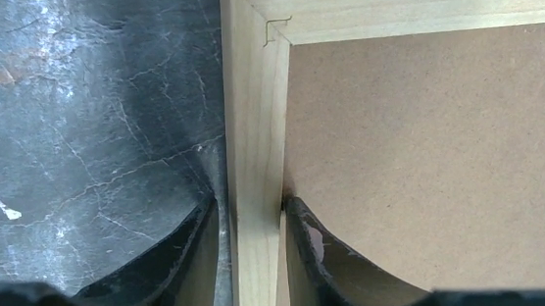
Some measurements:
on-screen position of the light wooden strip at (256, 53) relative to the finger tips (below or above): above
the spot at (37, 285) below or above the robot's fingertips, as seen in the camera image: below
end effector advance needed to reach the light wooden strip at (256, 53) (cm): 1.0
